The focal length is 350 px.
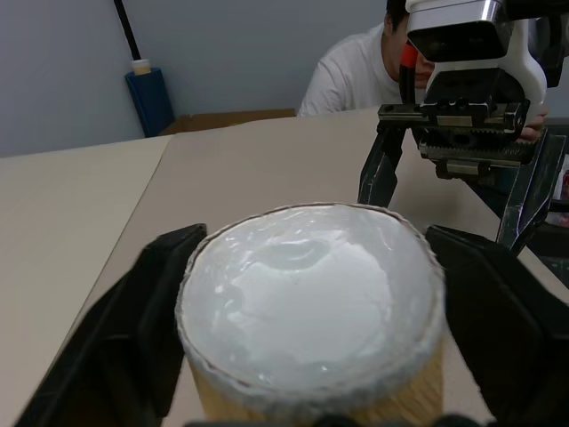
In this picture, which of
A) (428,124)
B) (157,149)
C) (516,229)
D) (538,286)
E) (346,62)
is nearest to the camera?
(538,286)

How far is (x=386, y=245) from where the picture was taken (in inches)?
3.14

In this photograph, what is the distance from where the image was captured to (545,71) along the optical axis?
0.18m

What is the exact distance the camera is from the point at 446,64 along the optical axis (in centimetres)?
17.5

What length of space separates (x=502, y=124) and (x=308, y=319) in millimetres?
144

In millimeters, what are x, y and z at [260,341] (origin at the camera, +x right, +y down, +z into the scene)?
(-5, 23, 66)

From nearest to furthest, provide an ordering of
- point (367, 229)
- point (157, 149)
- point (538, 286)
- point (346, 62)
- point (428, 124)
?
point (538, 286) → point (367, 229) → point (428, 124) → point (157, 149) → point (346, 62)

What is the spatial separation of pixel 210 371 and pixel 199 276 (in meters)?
0.02

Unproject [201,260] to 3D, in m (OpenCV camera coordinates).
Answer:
(-0.018, 0.010, 0.077)

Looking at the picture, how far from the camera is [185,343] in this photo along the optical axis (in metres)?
0.06

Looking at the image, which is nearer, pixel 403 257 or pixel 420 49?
pixel 403 257

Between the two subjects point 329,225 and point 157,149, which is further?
point 157,149

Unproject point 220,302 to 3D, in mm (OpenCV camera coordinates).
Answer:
(-13, 17, 71)

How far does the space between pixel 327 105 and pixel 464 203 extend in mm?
634

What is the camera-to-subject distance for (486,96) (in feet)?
0.52

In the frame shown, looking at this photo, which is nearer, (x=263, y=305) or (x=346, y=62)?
(x=263, y=305)

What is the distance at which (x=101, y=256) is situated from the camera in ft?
1.17

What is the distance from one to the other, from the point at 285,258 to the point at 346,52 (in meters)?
0.93

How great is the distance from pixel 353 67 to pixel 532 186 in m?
0.82

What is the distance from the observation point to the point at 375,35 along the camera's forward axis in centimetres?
87.2

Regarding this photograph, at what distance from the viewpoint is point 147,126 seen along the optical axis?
3.500 feet

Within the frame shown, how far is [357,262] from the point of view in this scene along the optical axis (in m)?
0.08

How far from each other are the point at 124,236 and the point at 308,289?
35.6cm
